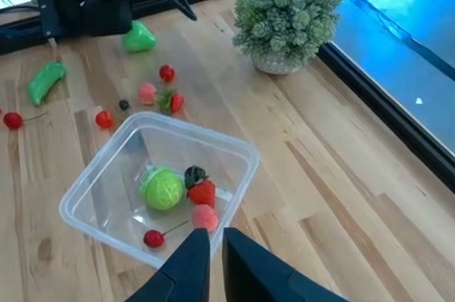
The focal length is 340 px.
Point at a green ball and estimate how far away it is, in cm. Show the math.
Pixel: (161, 191)
Endpoints: (150, 207), (177, 174)
Span in pixels = √((177 - 150)² + (207 - 174)²) = 43 px
Actual span ≈ 5.0 cm
Distance from the camera = focal length · actual span / span in pixels = 340 · 5.0 / 43 = 39.5 cm
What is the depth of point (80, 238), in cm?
40.4
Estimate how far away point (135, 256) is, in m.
0.35
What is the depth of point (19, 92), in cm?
57.9
